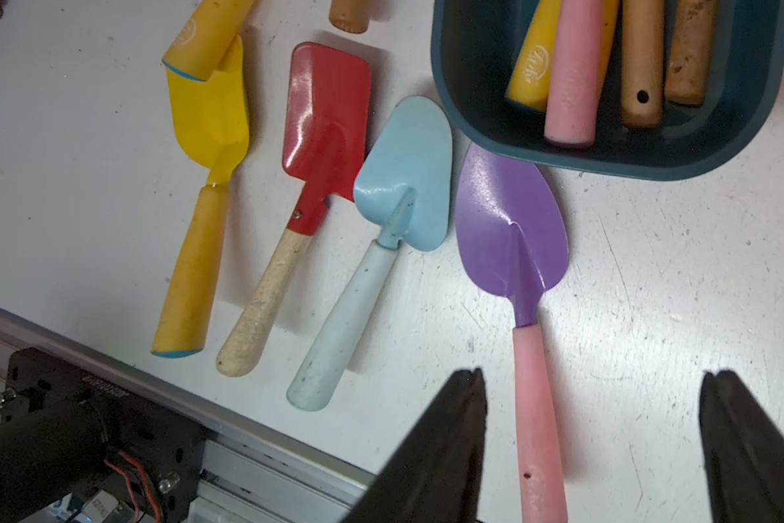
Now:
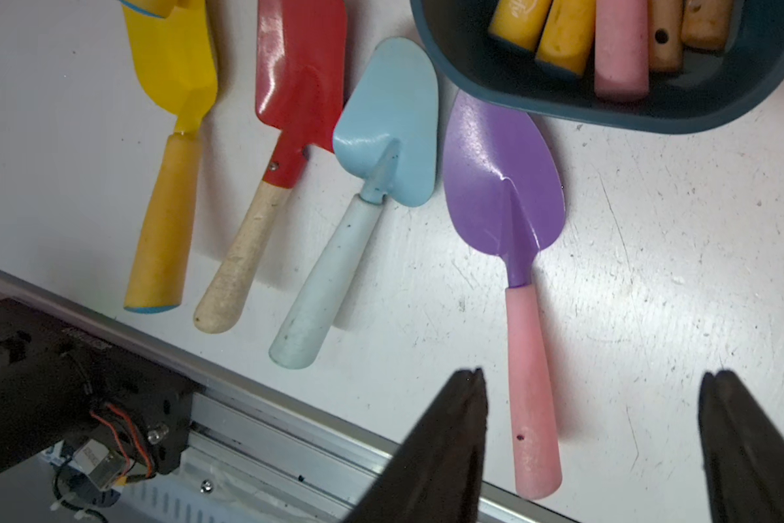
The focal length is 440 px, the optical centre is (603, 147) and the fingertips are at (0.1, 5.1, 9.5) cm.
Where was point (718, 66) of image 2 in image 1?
[705, 118]
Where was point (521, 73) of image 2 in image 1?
[532, 131]
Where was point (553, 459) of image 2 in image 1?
[559, 498]
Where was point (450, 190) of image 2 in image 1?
[461, 234]
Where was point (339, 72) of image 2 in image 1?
[361, 127]
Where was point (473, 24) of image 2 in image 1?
[485, 84]
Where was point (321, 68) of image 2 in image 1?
[345, 124]
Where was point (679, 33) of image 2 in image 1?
[661, 92]
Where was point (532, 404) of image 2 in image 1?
[538, 442]
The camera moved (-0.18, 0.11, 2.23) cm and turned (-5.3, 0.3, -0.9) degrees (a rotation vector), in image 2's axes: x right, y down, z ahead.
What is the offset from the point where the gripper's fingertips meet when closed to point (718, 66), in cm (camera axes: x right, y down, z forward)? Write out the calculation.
Same point in image 1: (705, 118)
Lens distortion: small
With the camera's turn undone = (705, 118) rotated by (5.3, -0.3, 0.9) degrees = (704, 78)
Disparity in x = 704 - 718 = -14 px
Pixels from centre = 704 - 603 = 101 px
Depth = (focal length * move right - pixels from centre * move ahead) / disparity = (440 * (-0.18) - 101 * 2.23) / (-14) = (-79.2 - 225.23) / (-14) = -304.43 / (-14) = 21.7 cm
Right of the camera ~ 5.7 cm
Down from the camera ~ -3.7 cm
Offset = (right, down, depth) - fingertips = (5.7, -3.7, 21.7) - (0.1, 5.1, 9.5) = (5.6, -8.8, 12.2) cm
If I closed now, would that point be between the fingertips? no
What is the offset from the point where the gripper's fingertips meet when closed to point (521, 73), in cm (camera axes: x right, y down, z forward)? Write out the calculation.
Same point in image 1: (532, 131)
Lens distortion: small, but non-square pixels can throw off triangulation
Depth by eye ~ 22.2 cm
Right of the camera ~ -4.1 cm
Down from the camera ~ -3.5 cm
Offset = (right, down, depth) - fingertips = (-4.1, -3.5, 22.2) - (0.1, 5.1, 9.5) = (-4.2, -8.6, 12.7) cm
If I closed now, would that point be between the fingertips? no
